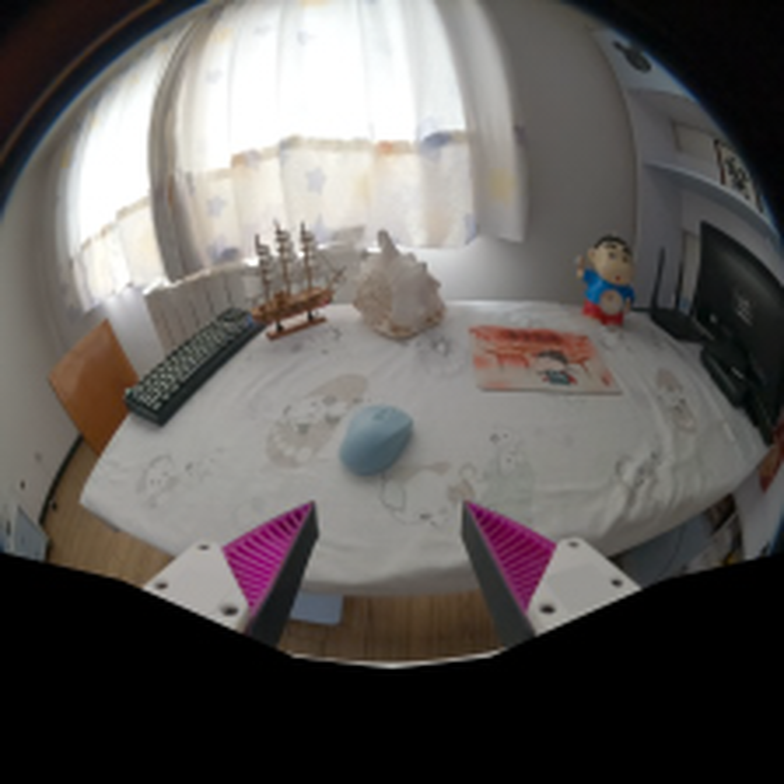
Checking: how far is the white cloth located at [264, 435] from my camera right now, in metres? 0.376 m
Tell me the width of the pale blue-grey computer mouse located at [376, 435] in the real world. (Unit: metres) 0.066 m
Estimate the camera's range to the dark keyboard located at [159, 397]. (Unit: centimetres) 38.6 cm
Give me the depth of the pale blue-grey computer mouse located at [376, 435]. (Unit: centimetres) 32.8 cm
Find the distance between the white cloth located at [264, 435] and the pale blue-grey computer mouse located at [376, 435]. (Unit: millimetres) 159 mm
